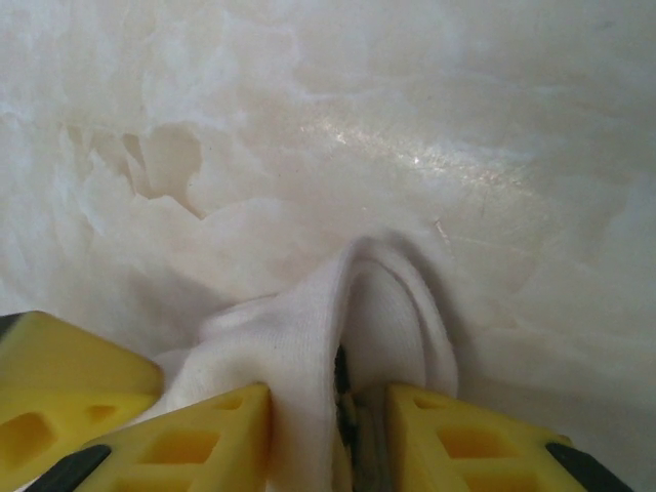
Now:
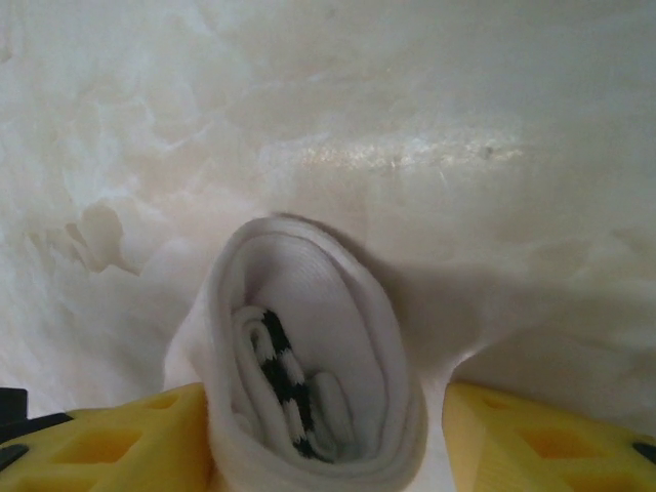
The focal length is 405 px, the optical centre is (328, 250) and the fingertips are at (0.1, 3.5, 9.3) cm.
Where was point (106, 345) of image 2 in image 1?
[125, 276]
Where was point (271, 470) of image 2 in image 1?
out of view
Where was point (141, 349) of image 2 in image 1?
[172, 295]
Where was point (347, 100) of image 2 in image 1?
[576, 129]
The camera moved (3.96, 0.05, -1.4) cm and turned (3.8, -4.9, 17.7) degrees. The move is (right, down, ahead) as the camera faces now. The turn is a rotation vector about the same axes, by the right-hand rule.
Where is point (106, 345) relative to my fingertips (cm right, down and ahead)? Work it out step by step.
Same point in image 1: (125, 276)
Lens distortion: small
Without the rotation = (125, 276) rotated by (-3.8, 4.9, -17.7) degrees = (185, 355)
Disparity in x = 185 − 106 = 79 px
Pixels from centre = 185 − 328 = -143 px
Depth = (focal length × move right − pixels from centre × move ahead) / disparity = (405 × 3.96 − (-143) × (-1.4)) / 79 = (1603.8 − 200.2) / 79 = 1403.6 / 79 = 17.8 cm
Right of the camera = (x − centre x) × depth / focal length = (106 − 328) × 17.8 / 405 = -9.8 cm
Down from the camera = (y − centre y) × depth / focal length = (345 − 250) × 17.8 / 405 = 4.2 cm
Offset = (right, down, depth) − fingertips = (-9.8, 4.2, 17.8) − (0.1, 3.5, 9.3) = (-9.9, 0.7, 8.5) cm
Between the fingers? no
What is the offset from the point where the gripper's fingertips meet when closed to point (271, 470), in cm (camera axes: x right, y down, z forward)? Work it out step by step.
Same point in image 1: out of view, so can't triangulate
Estimated depth ≈ 7.5 cm
Right of the camera = (x − centre x) × depth / focal length = (271 − 328) × 7.5 / 405 = -1.1 cm
Down from the camera = (y − centre y) × depth / focal length = (470 − 250) × 7.5 / 405 = 4.1 cm
Offset = (right, down, depth) − fingertips = (-1.1, 4.1, 7.5) − (0.1, 3.5, 9.3) = (-1.2, 0.6, -1.8) cm
Between the fingers? yes
